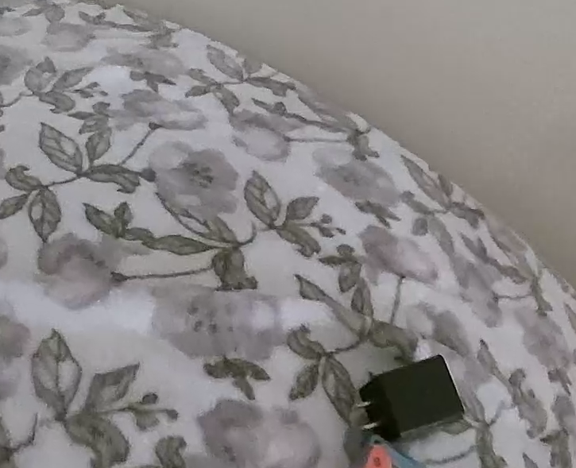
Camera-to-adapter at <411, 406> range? Estimated at 26.0 centimetres.
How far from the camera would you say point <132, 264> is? Somewhere near 27.9 centimetres.
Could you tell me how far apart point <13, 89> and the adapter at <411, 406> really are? Around 37.3 centimetres, point to point.
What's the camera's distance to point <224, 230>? Estimated at 32.1 centimetres.
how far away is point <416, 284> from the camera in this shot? It's 35.7 centimetres away.
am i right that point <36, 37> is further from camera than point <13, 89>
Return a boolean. true
